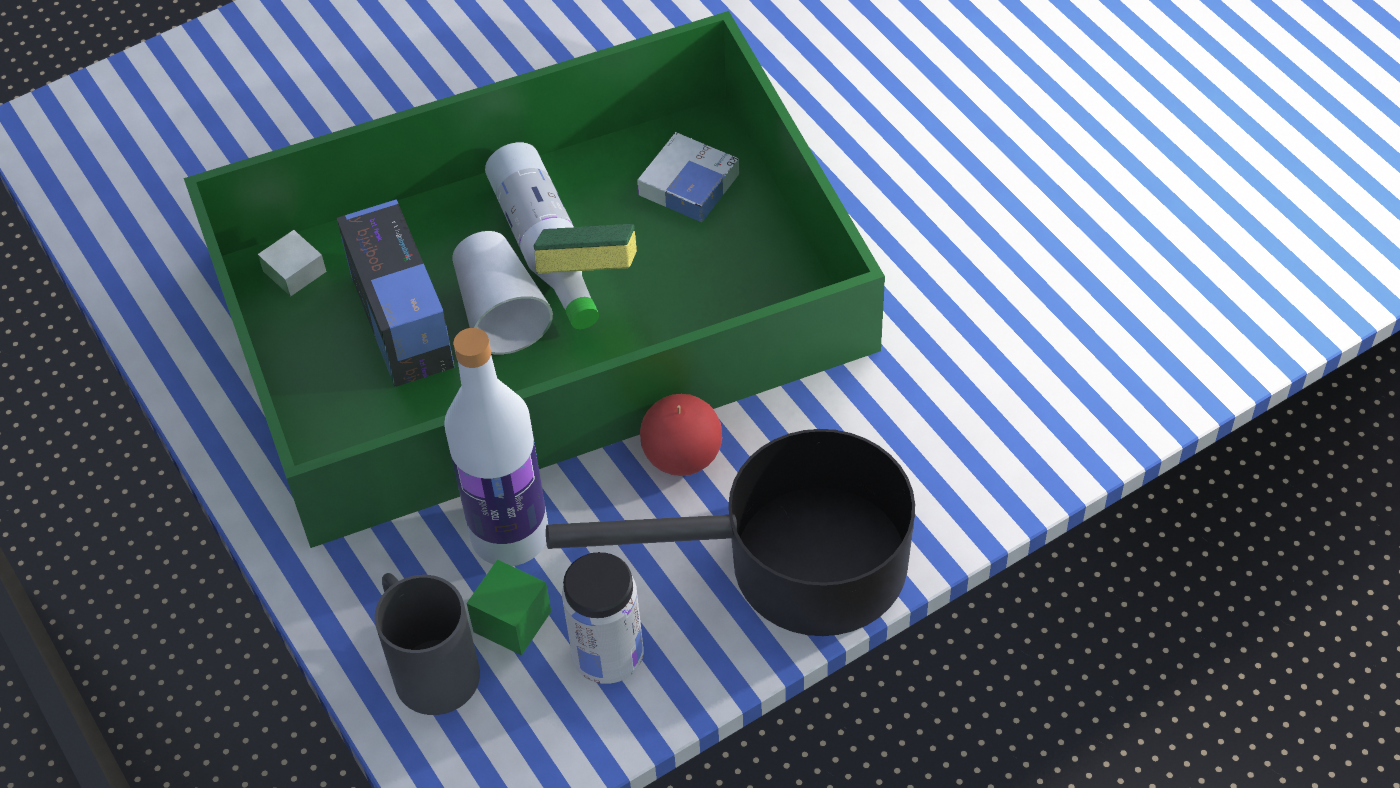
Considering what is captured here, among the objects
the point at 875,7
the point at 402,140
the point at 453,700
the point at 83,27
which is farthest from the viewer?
the point at 83,27

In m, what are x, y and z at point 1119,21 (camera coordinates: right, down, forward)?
(0.477, -0.424, 2.427)

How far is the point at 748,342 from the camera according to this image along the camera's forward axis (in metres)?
2.063

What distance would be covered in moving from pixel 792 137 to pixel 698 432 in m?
0.346

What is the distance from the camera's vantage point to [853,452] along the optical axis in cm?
200.5

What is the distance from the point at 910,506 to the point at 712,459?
212mm

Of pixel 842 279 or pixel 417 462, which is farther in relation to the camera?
pixel 842 279

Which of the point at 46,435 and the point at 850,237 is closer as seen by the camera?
the point at 850,237

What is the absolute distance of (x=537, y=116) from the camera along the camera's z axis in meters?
2.285

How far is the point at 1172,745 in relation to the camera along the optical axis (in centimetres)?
282.3

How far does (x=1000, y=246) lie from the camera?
7.341 feet

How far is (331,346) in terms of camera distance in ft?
7.176

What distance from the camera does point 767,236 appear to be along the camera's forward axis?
7.392 feet

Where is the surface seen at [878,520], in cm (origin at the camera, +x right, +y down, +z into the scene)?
(17.0, 12.1, 203.8)

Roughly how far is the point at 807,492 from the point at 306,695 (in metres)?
1.113

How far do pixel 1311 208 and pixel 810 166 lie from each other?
1.786 ft

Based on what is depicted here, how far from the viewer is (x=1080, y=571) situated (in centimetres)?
298.6
